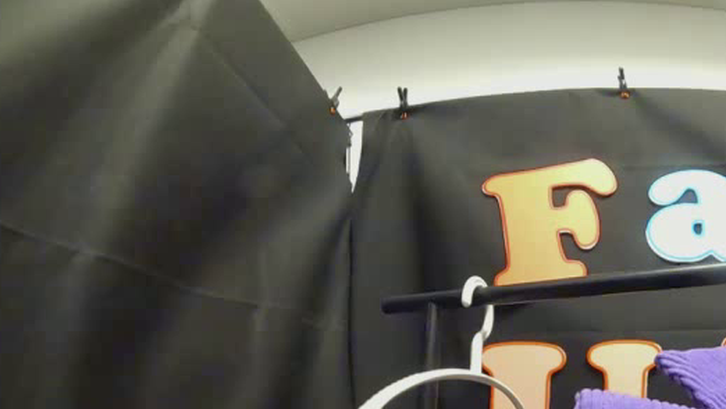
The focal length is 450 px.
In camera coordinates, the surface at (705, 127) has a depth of 76.5 cm.
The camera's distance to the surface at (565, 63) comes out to 213.9 cm.
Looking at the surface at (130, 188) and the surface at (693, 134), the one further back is the surface at (693, 134).
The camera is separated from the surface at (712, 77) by 178.4 cm.
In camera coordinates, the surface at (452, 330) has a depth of 79.8 cm.
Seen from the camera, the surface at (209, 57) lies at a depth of 67.4 cm.
